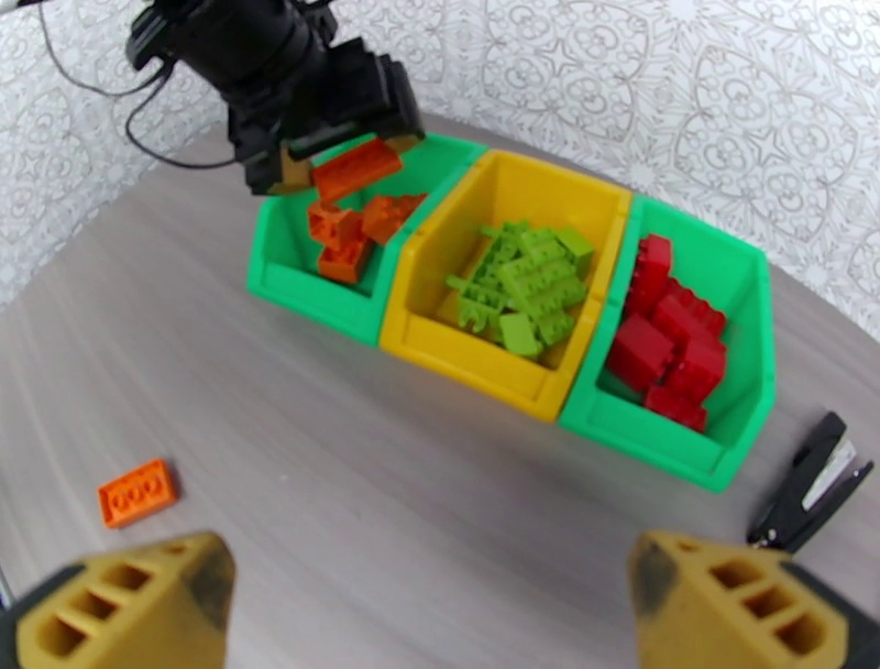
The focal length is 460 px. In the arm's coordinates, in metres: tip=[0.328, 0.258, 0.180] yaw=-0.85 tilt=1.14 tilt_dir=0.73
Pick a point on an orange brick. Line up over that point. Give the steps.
Orange brick: pixel (144, 491)
Where the gripper would land: (452, 612)
Offset right in the image ≈ -0.206 m
Offset up in the image ≈ 0.056 m
Image right, in the arm's axes = (cos(yaw), sin(yaw)) = (cos(-0.85), sin(-0.85)) = (0.660, -0.751)
Image up, in the arm's axes = (-sin(yaw), cos(yaw)) = (0.751, 0.660)
Move = offset right * image right + offset up * image up = -0.206 * (0.660, -0.751) + 0.056 * (0.751, 0.660) = (-0.094, 0.192) m
Goal = tip + move = (0.328, 0.258) + (-0.094, 0.192) = (0.234, 0.450) m
Distance to move = sqrt((-0.094)^2 + 0.192^2) = 0.214 m
Lined up to begin with (within 0.02 m)? 0.214 >= 0.02, so no
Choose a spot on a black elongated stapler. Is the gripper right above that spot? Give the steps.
Black elongated stapler: pixel (807, 497)
Where the gripper would land: (452, 612)
Offset right in the image ≈ 0.250 m
Offset up in the image ≈ 0.028 m
Image right, in the arm's axes = (cos(yaw), sin(yaw)) = (cos(-0.85), sin(-0.85)) = (0.660, -0.751)
Image up, in the arm's axes = (-sin(yaw), cos(yaw)) = (0.751, 0.660)
Move = offset right * image right + offset up * image up = 0.250 * (0.660, -0.751) + 0.028 * (0.751, 0.660) = (0.186, -0.169) m
Goal = tip + move = (0.328, 0.258) + (0.186, -0.169) = (0.514, 0.089) m
Distance to move = sqrt(0.186^2 + (-0.169)^2) = 0.251 m
Lined up (within 0.02 m)? 0.251 >= 0.02, so no
